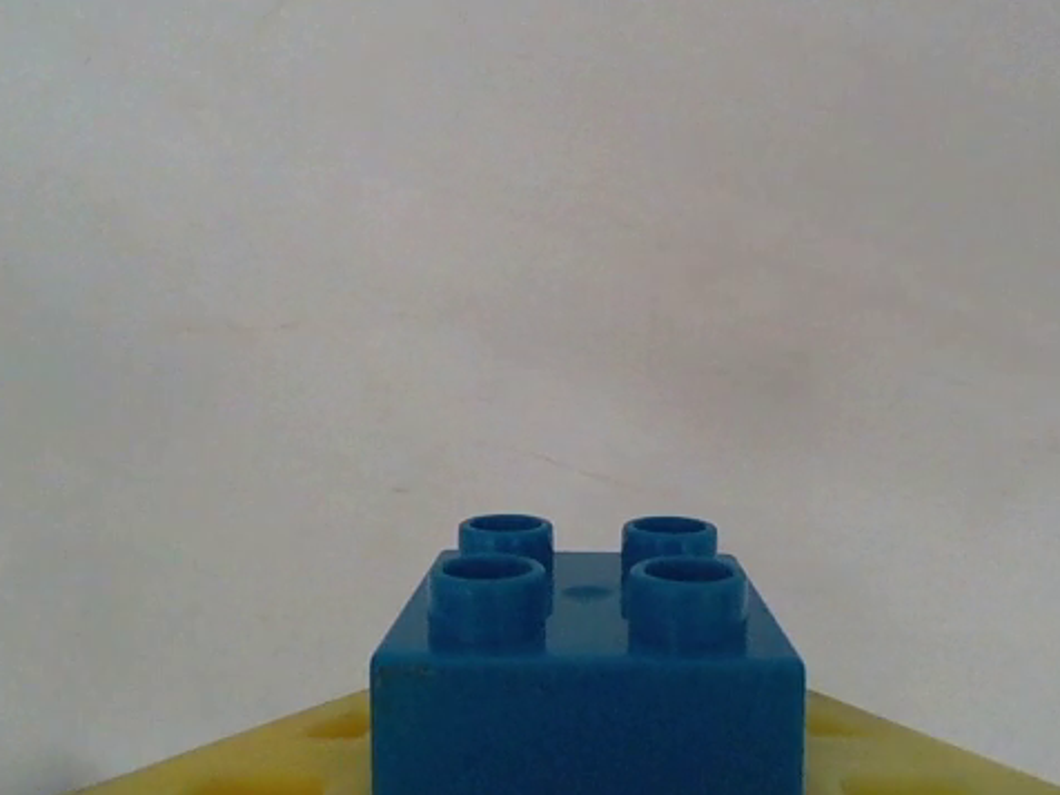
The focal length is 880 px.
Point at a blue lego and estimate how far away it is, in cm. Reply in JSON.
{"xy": [586, 715], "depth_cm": 6.8}
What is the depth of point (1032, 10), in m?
0.159
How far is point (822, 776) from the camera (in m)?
0.071
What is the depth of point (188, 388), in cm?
19.1
